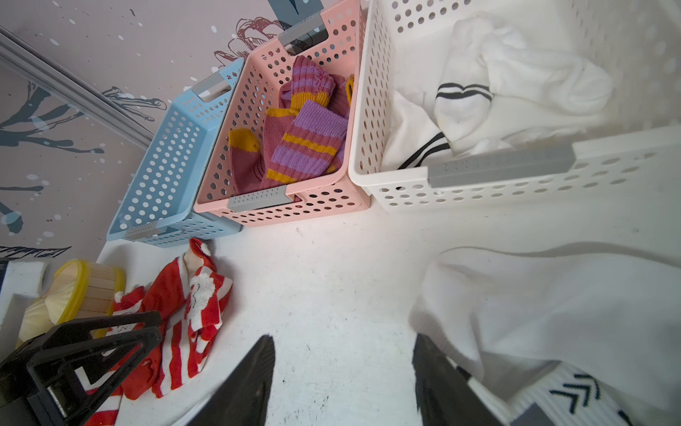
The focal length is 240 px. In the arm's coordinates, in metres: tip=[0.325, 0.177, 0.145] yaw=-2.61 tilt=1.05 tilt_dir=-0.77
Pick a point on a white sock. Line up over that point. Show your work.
White sock: pixel (417, 145)
Where the gripper would land: (410, 355)
Gap right in the image ≈ 0.037 m
Gap up in the image ≈ 0.186 m
Image right, in the arm's axes = (cos(yaw), sin(yaw)) = (cos(-2.61), sin(-2.61)) = (-0.862, -0.507)
Image up, in the arm's axes = (-sin(yaw), cos(yaw)) = (0.507, -0.862)
Move = gap right × image right + gap up × image up = 0.037 × (-0.862, -0.507) + 0.186 × (0.507, -0.862) = (0.062, -0.179) m
Goal = tip + move = (0.325, 0.177) + (0.062, -0.179) = (0.387, -0.002) m
Length of the move = √(0.062² + (-0.179)²) = 0.189 m
Lined up already (within 0.02 m)? 0.189 ≥ 0.02, so no
